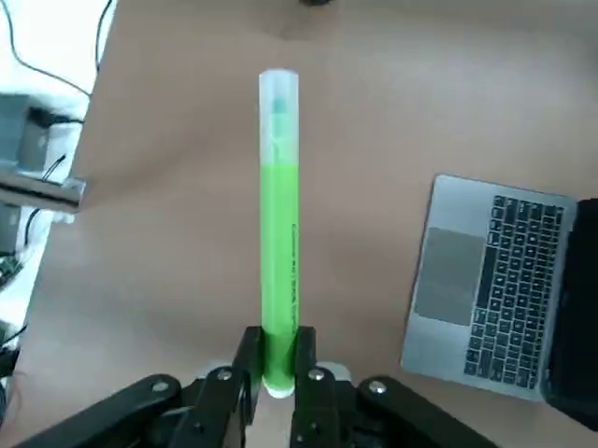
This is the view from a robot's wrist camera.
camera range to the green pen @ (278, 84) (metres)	0.14
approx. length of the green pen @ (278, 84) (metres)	0.13
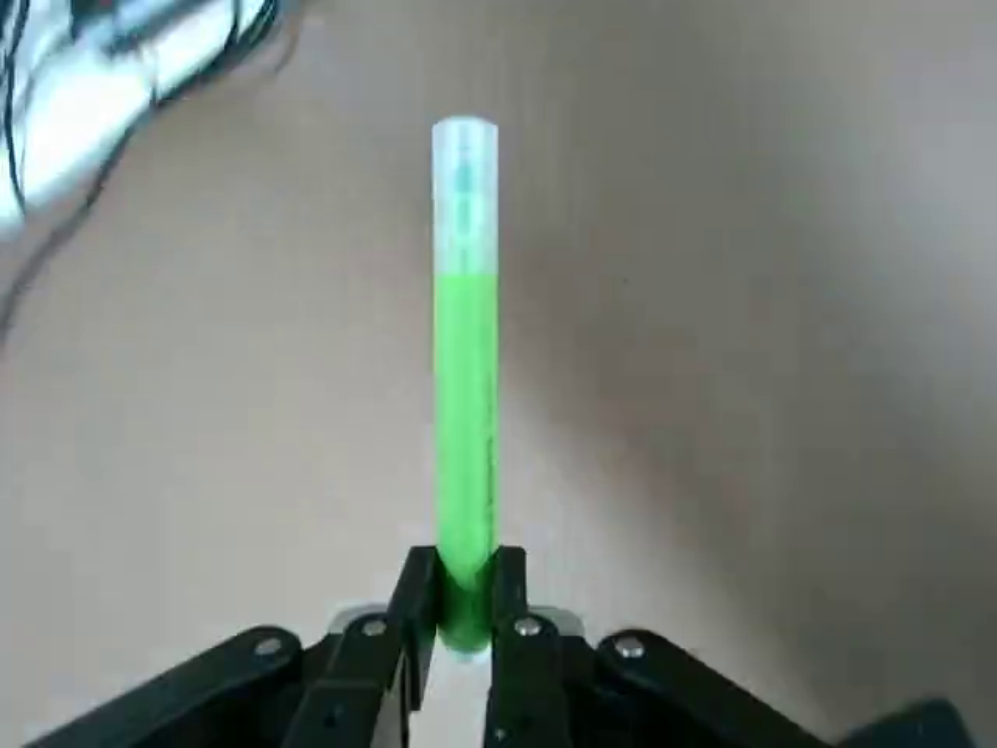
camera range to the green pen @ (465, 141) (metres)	0.14
